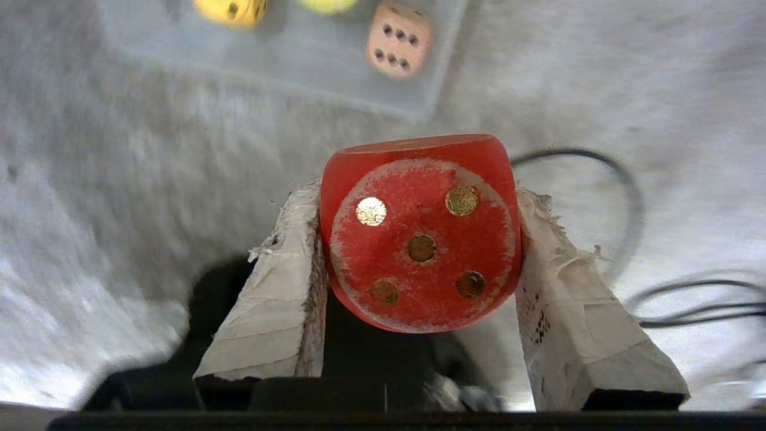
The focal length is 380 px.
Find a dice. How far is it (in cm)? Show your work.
Pixel: (400, 39)
Endpoints: (370, 32), (427, 51)
Size in pixels = √((427 - 370)² + (51 - 32)²) = 60 px
True size ≈ 5.0 cm
Depth = focal length × true size / size in pixels = 380 × 5.0 / 60 = 31.7 cm
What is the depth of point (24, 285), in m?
0.598
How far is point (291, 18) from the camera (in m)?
0.353
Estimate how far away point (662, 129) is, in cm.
39.8
